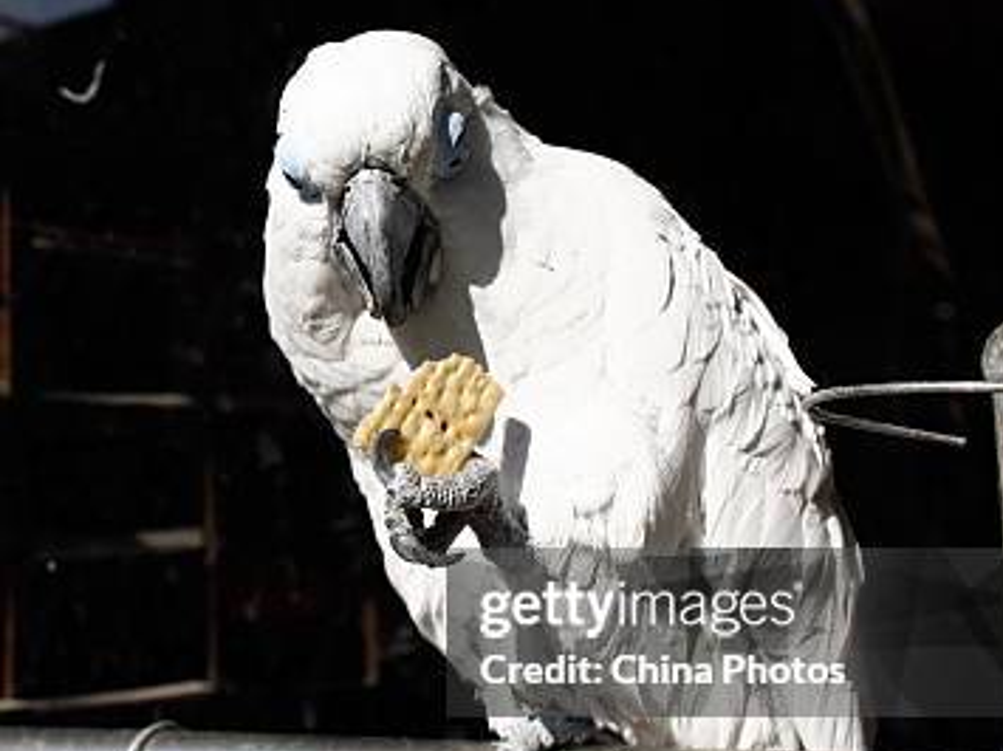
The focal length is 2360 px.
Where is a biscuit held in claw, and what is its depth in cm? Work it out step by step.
Pixel: (433, 416)
Endpoints: (360, 450), (495, 382)
Size in the image = √((495 − 360)² + (450 − 382)²) = 151 px
Real size ≈ 4.4 cm
Distance = focal length × real size ÷ size in the image = 2360 × 4.4 ÷ 151 = 68.8 cm
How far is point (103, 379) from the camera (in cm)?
94.5
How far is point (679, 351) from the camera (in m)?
0.735
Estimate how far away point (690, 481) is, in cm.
74.3
